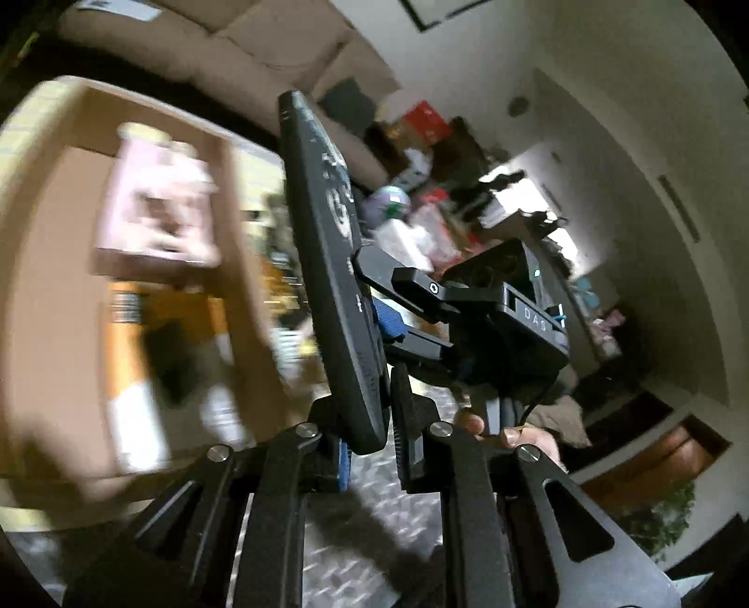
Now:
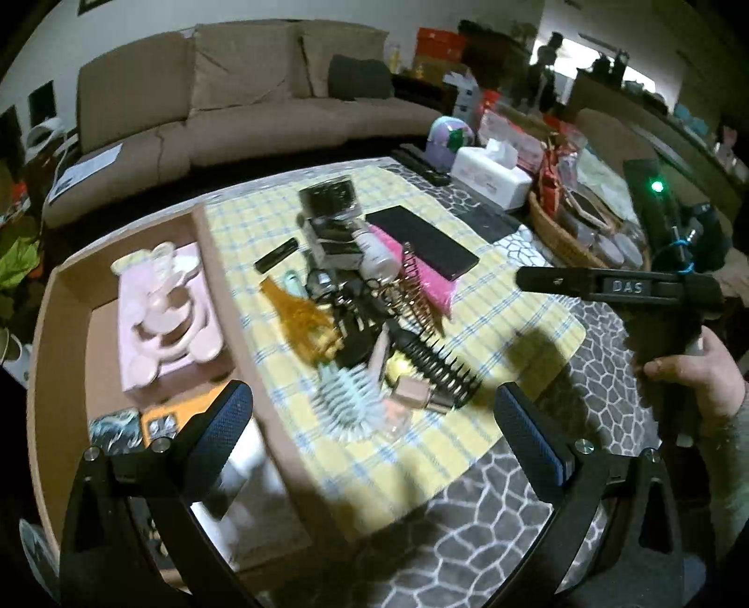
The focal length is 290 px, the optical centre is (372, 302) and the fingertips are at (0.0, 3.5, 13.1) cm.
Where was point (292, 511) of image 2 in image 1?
[237, 418]
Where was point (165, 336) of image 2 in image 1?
[169, 226]
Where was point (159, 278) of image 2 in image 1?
[178, 173]
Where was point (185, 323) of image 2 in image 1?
[185, 224]
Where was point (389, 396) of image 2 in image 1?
[301, 363]
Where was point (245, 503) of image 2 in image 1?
[198, 399]
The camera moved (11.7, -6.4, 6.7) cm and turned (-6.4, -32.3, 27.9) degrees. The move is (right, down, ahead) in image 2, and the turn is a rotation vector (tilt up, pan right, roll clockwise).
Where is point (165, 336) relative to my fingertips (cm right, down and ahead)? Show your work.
Match in image 1: (169, 226)
Lens distortion: significant, but it mostly cancels in the depth
With the camera's turn undone = (169, 226) rotated by (6.4, 32.3, -27.9) degrees = (336, 261)
Disparity in x = 336 - 165 = 171 px
Pixels from centre = 336 - 372 = -36 px
Depth = (focal length * move right - pixels from centre * move ahead) / disparity = (290 * 11.7 - (-36) * 6.7) / 171 = (3393 - (-241.2)) / 171 = 3634.2 / 171 = 21.3 cm
Right of the camera ≈ -18.8 cm
Down from the camera ≈ 3.1 cm
From the fingertips = (right, down, depth) - fingertips = (-18.8, 3.1, 21.3) - (0.0, 3.5, 13.1) = (-18.8, -0.4, 8.2) cm
If I closed now, would that point be between the fingertips? no
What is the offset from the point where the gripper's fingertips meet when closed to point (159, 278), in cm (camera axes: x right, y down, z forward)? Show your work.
Match in image 1: (178, 173)
Lens distortion: significant, but it mostly cancels in the depth
With the camera's turn undone = (178, 173) rotated by (6.4, 32.3, -27.9) degrees = (320, 219)
Disparity in x = 320 - 159 = 161 px
Pixels from centre = 320 - 372 = -52 px
Depth = (focal length * move right - pixels from centre * move ahead) / disparity = (290 * 11.7 - (-52) * 6.7) / 161 = (3393 - (-348.4)) / 161 = 3741.4 / 161 = 23.2 cm
Right of the camera ≈ -21.3 cm
Down from the camera ≈ -2.4 cm
From the fingertips = (right, down, depth) - fingertips = (-21.3, -2.4, 23.2) - (0.0, 3.5, 13.1) = (-21.3, -5.9, 10.1) cm
If I closed now, would that point be between the fingertips? no
